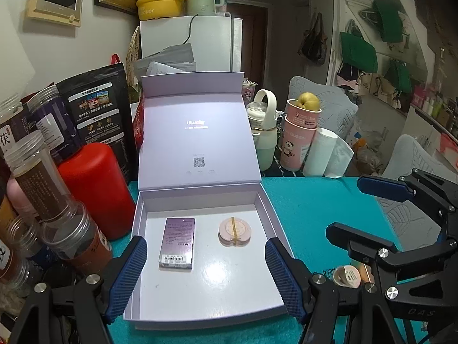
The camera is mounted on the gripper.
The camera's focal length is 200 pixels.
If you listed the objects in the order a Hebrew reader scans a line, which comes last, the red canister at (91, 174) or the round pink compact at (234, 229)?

the red canister

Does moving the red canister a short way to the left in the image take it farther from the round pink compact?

yes

